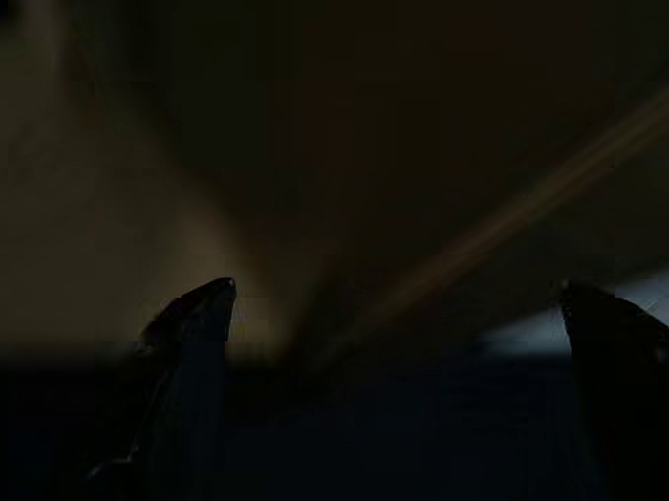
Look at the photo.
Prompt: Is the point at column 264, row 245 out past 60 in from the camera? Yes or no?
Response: no

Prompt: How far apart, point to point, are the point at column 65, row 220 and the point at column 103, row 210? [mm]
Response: 57 mm or so.

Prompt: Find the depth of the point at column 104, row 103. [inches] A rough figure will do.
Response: Its depth is about 36 in.

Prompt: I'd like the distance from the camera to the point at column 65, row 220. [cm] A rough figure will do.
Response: About 87 cm.

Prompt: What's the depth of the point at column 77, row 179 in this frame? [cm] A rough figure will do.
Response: Looks like 88 cm.

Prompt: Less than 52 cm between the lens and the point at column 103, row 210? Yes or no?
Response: no

